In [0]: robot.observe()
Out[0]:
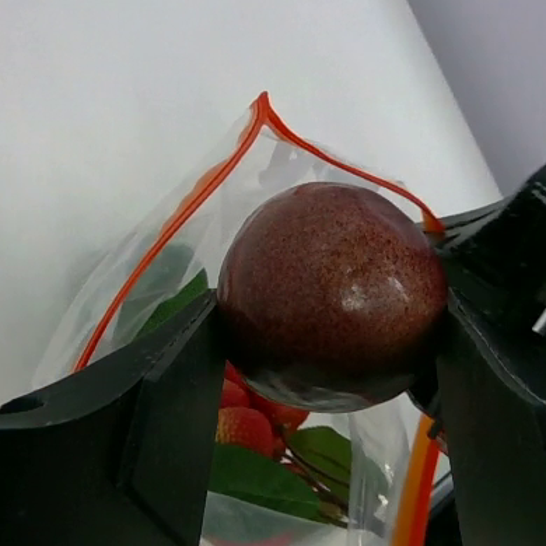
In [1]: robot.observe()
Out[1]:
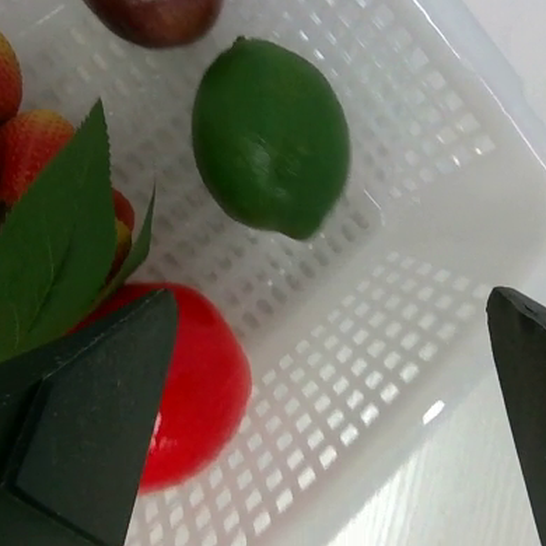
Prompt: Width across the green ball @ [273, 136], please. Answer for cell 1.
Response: 7 centimetres

